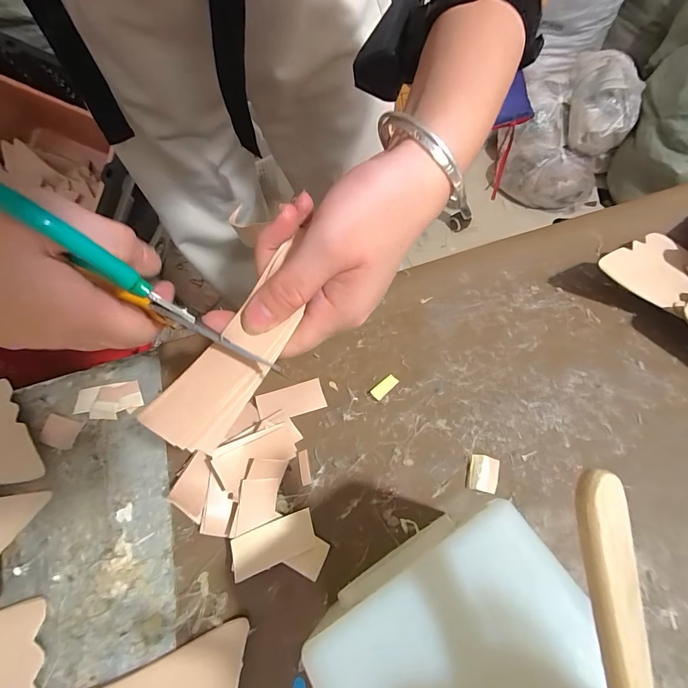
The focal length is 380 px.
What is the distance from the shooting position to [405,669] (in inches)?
5.18

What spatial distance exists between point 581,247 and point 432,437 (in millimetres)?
233

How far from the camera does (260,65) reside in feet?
1.280

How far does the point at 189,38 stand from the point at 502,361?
1.356 feet

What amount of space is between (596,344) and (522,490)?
0.132m

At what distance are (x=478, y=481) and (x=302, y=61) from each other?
0.449m

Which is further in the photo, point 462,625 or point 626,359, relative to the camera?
point 626,359

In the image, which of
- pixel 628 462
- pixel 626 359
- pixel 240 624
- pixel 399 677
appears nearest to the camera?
pixel 399 677

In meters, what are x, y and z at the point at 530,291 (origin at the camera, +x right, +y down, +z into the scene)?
(0.158, -0.045, 0.327)

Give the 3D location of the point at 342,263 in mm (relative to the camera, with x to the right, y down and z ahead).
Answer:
(-1, -37, 171)

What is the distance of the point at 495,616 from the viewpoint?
0.451 ft

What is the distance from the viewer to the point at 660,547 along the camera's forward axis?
251mm

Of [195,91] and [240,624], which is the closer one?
[240,624]

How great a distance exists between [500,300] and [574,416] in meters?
0.105

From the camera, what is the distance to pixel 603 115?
1163 mm

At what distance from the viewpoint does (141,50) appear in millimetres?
357

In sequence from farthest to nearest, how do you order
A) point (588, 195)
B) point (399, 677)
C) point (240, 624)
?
point (588, 195)
point (240, 624)
point (399, 677)

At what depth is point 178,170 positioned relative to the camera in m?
0.527

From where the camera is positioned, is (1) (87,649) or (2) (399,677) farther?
(1) (87,649)

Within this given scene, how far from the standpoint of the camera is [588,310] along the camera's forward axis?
0.316 meters

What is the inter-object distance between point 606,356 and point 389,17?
0.291m

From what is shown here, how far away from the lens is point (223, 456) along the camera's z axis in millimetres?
248

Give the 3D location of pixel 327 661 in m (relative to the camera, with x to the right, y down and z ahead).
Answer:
(-0.006, 0.109, 0.136)
